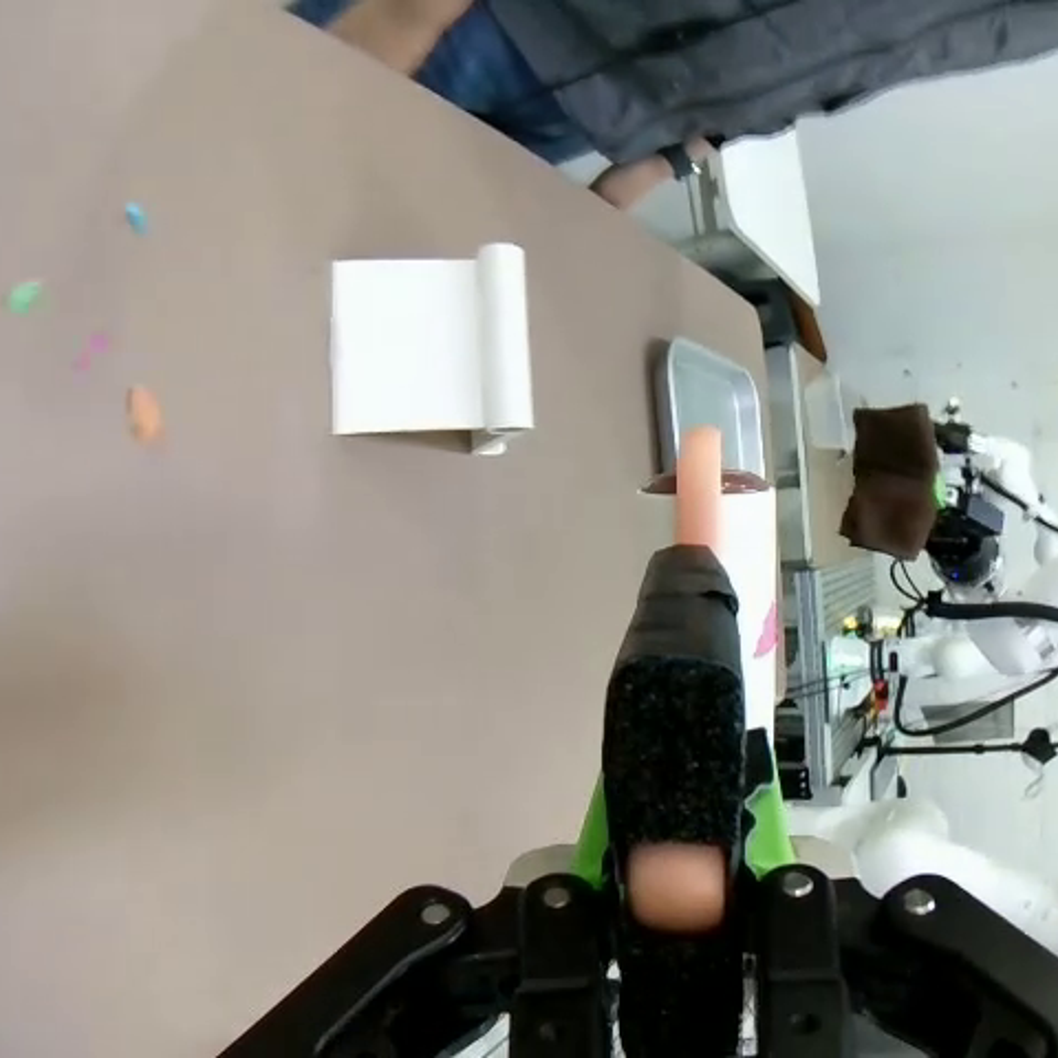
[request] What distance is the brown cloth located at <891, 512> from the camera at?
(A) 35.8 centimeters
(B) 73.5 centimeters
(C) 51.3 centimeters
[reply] B
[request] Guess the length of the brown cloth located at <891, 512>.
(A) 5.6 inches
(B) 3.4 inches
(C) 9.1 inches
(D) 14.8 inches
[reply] A
